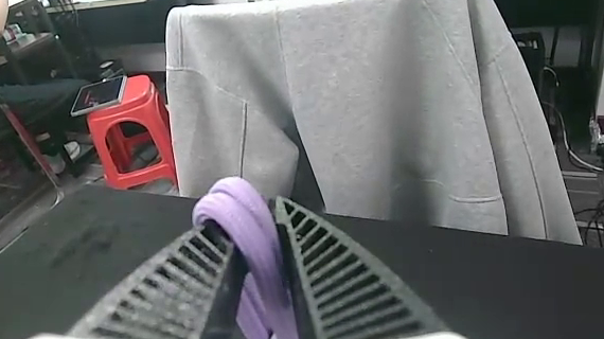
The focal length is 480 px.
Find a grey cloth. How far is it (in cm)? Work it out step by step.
Position in the image: (398, 79)
Edges: (176, 152), (538, 104)
Size in the image = sqrt((538 - 176)^2 + (152 - 104)^2) = 365 px
Physical size: about 53.5 cm
Distance from the camera = focal length * physical size / size in the image = 480 * 53.5 / 365 = 70.4 cm
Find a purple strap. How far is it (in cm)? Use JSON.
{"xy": [233, 204], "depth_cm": 11.8}
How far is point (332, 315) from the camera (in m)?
0.09
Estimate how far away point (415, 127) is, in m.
0.69
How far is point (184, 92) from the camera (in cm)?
72.7
